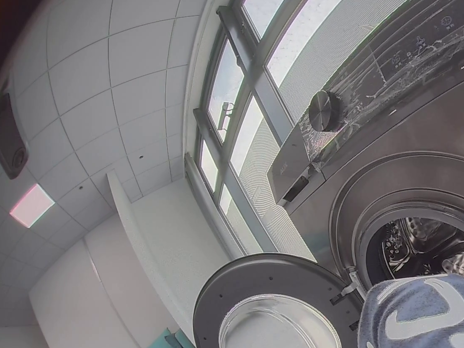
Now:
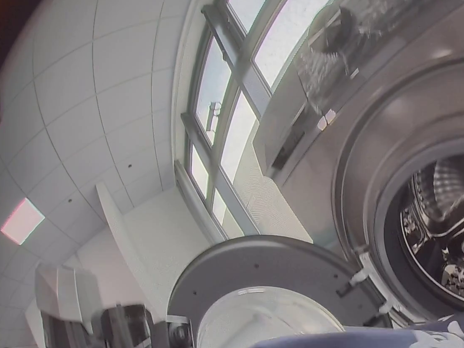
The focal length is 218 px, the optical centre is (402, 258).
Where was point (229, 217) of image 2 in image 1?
[235, 210]
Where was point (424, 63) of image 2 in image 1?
[388, 154]
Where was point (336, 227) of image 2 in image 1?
[332, 251]
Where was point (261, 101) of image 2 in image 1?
[271, 106]
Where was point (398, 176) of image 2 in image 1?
[374, 225]
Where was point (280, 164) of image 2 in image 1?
[290, 198]
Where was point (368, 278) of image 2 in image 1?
[355, 290]
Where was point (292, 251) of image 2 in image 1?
[299, 268]
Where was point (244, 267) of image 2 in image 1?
[261, 278]
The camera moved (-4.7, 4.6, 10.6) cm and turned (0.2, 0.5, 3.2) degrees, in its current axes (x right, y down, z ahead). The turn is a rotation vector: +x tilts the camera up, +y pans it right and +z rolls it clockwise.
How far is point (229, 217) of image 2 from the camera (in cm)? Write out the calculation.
Same point in image 1: (235, 210)
Lens distortion: too large to triangulate
Estimated depth ≈ 243.7 cm
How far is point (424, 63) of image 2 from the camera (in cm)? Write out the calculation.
Same point in image 1: (388, 154)
Lens distortion: too large to triangulate
Estimated depth ≈ 15.5 cm
